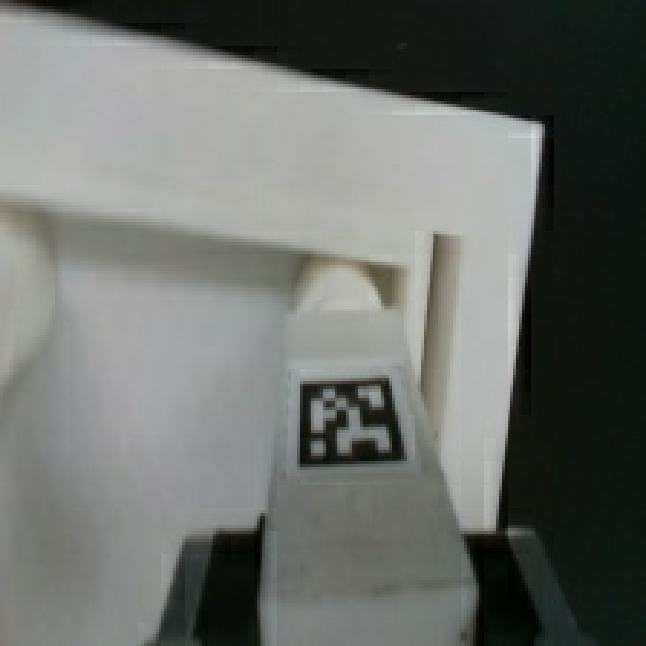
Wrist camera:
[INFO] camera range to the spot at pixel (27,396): 0.165 metres
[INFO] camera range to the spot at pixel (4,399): 0.164 metres
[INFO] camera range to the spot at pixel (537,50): 0.155 metres
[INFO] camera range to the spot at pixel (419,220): 0.135 metres
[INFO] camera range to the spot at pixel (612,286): 0.168 metres
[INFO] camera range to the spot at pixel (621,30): 0.155 metres
